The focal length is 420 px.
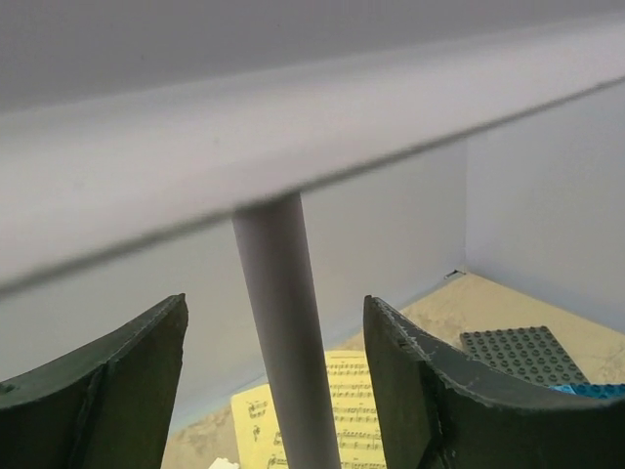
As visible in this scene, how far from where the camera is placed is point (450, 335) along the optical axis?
2.215ft

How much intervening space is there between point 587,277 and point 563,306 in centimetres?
7.4

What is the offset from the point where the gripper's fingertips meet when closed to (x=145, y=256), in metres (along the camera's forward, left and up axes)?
(0.370, 0.196, -0.002)

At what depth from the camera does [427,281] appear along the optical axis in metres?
0.826

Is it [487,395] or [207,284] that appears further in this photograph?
[207,284]

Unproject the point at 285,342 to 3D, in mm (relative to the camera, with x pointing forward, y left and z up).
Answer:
(120, 8, -31)

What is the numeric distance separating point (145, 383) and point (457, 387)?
0.075 m

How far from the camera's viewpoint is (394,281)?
2.539ft

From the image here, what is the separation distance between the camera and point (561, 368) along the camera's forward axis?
1.827 feet

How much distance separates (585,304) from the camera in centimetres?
68.4

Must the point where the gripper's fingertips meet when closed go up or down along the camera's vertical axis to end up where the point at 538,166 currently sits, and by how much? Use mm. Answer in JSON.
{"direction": "up", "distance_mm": 133}

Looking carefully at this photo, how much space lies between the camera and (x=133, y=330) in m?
0.107

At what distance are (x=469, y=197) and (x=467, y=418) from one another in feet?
2.650

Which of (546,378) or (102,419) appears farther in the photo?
(546,378)

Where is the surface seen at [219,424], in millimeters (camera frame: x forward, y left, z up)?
(563, 128, -259)

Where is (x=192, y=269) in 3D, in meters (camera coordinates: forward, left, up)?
(0.553, 0.160, -0.046)

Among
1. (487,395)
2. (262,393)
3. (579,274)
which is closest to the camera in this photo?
(487,395)

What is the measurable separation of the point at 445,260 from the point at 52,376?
822 millimetres

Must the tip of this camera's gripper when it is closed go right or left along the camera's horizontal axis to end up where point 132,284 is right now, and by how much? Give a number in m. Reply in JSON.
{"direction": "left", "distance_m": 0.213}

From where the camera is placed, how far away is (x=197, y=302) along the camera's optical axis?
0.570m

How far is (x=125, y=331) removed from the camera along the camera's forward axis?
0.107 meters

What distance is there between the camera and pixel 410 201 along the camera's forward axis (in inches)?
29.22

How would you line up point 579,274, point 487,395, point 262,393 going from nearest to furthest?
1. point 487,395
2. point 262,393
3. point 579,274

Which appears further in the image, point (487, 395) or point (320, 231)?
point (320, 231)

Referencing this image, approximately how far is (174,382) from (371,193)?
58.4 cm

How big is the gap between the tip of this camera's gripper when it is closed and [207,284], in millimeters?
445

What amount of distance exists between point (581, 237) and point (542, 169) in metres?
0.120
